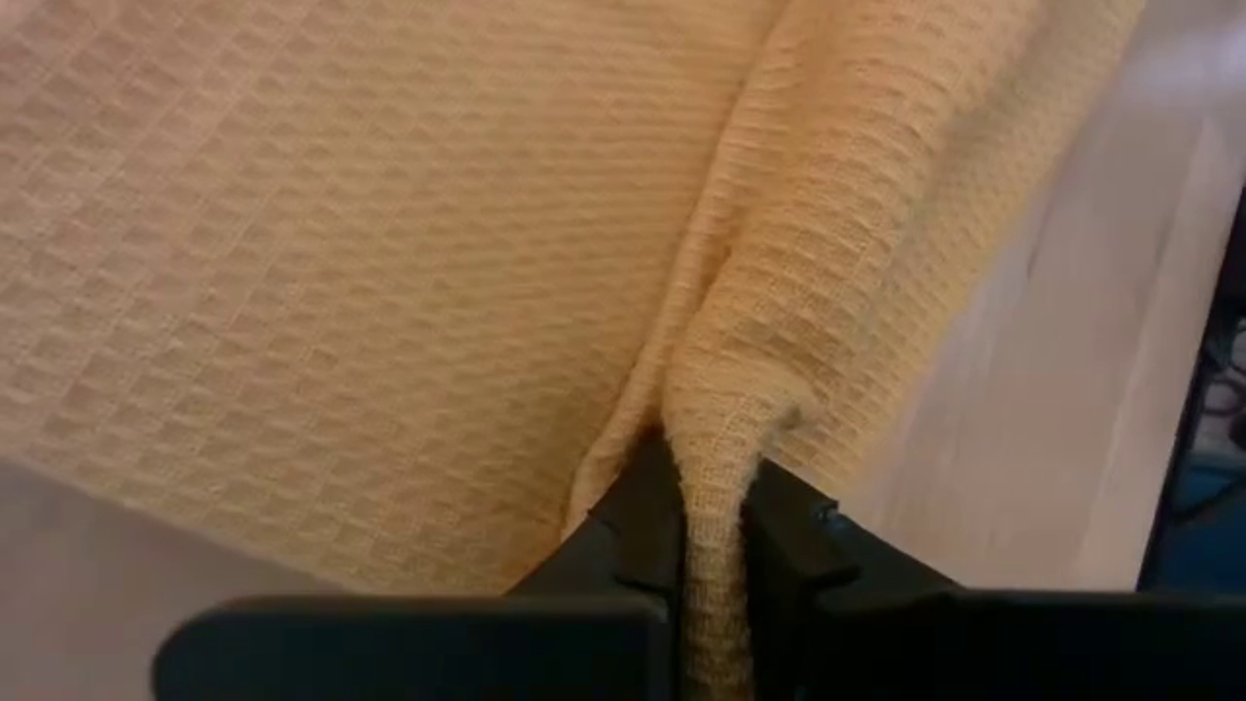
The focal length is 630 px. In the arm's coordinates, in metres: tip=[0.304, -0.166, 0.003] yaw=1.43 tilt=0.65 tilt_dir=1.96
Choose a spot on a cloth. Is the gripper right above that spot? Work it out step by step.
Cloth: pixel (417, 236)
Going straight down, the gripper lands at: (670, 461)
Offset right in the picture ≈ -0.044 m
Offset up in the picture ≈ 0.036 m
Picture right, in the arm's axes = (cos(yaw), sin(yaw)) = (cos(1.43), sin(1.43)) = (0.140, 0.990)
Picture up, in the arm's axes = (-sin(yaw), cos(yaw)) = (-0.990, 0.140)
Move = offset right × picture right + offset up × picture up = -0.044 × (0.140, 0.990) + 0.036 × (-0.990, 0.140) = (-0.042, -0.039) m
Target = tip + move = (0.304, -0.166) + (-0.042, -0.039) = (0.262, -0.205) m
Distance to move = √((-0.042)² + (-0.039)²) = 0.057 m
Lined up (within 0.02 m)? 0.057 ≥ 0.02, so no
